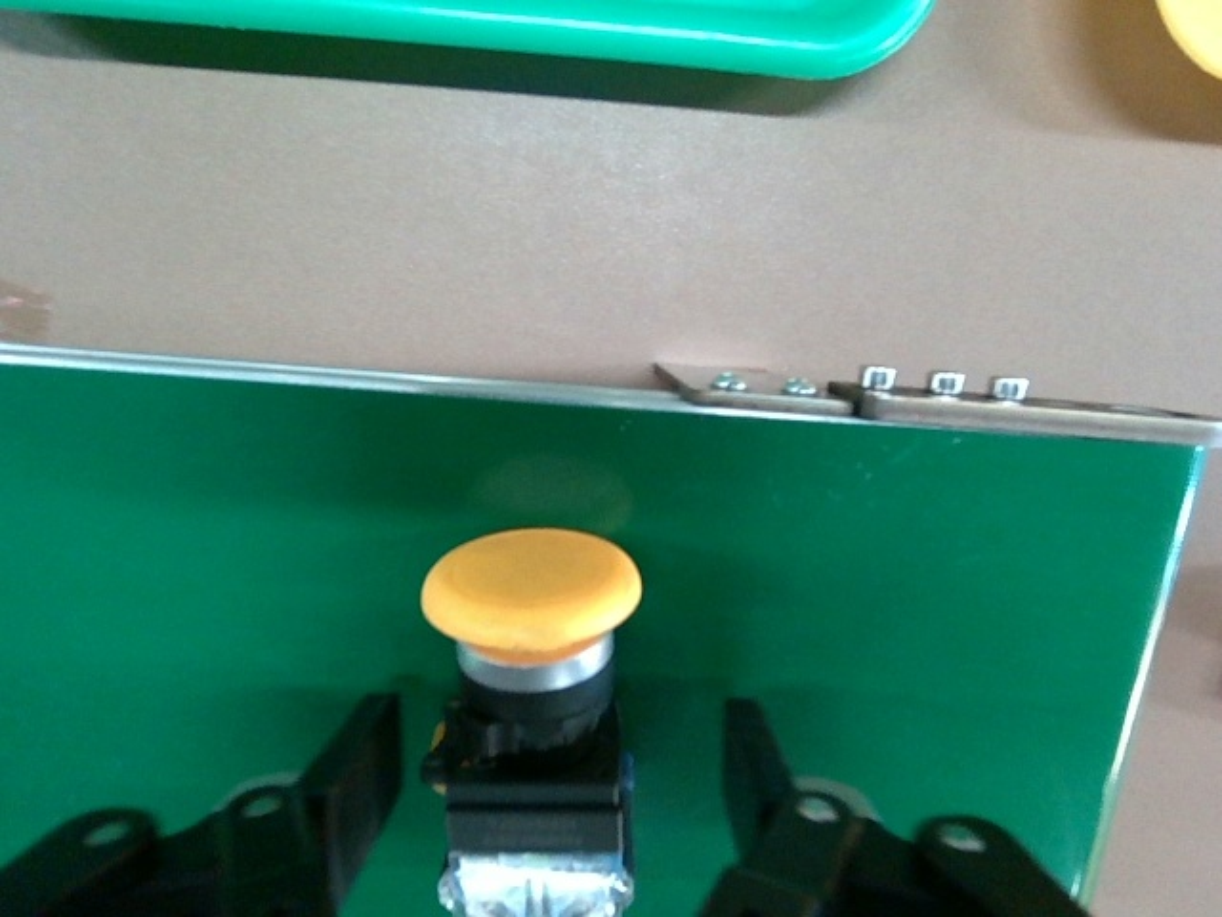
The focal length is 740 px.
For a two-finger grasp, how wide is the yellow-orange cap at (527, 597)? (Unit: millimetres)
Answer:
38 millimetres
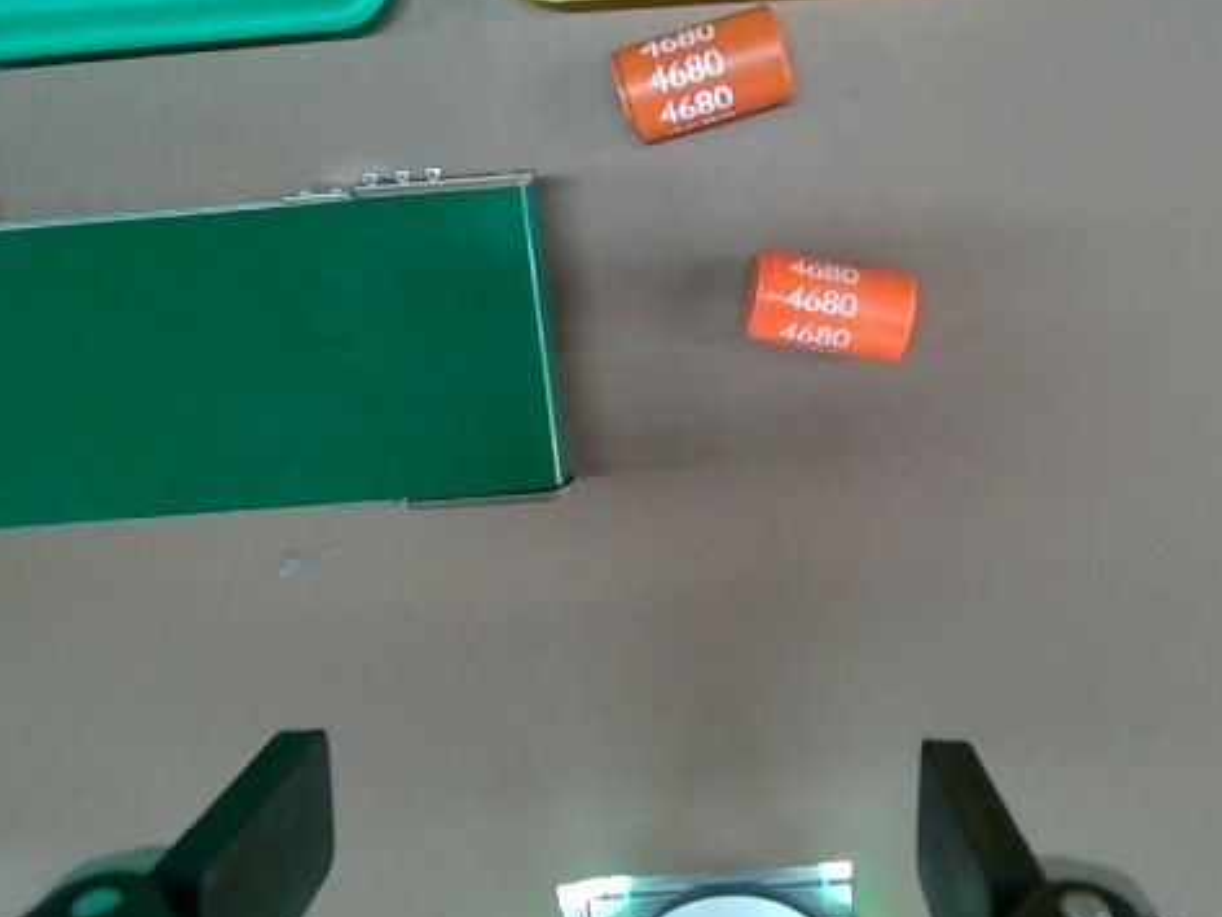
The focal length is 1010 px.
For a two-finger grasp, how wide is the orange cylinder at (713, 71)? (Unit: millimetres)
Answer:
45 millimetres
